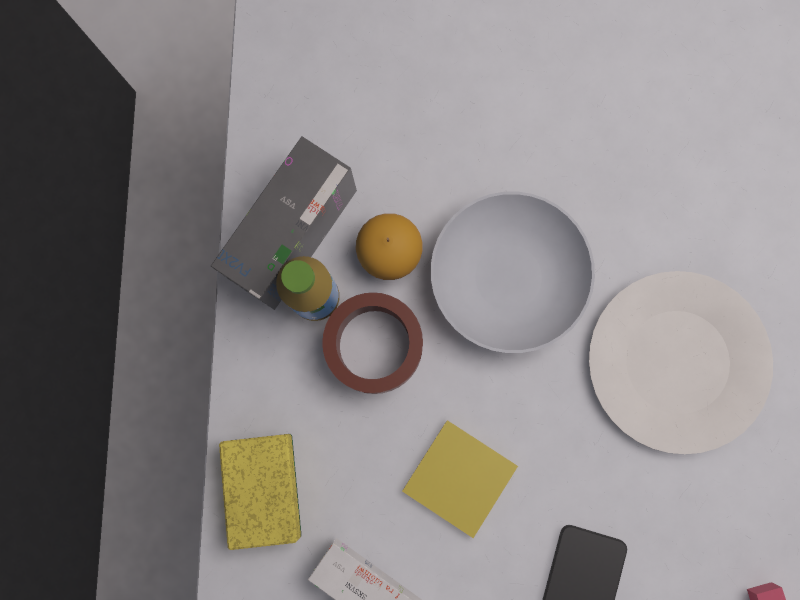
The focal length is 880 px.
The bowl at (512, 272): less than 130 centimetres from camera? Yes or no?
Yes.
Pixel (624, 358): less than 55 centimetres from camera? Yes or no?
No.
The sponge at (260, 491): less than 200 centimetres from camera? Yes or no?
Yes.
The plate at (681, 362): less than 50 centimetres from camera? Yes or no?
No.
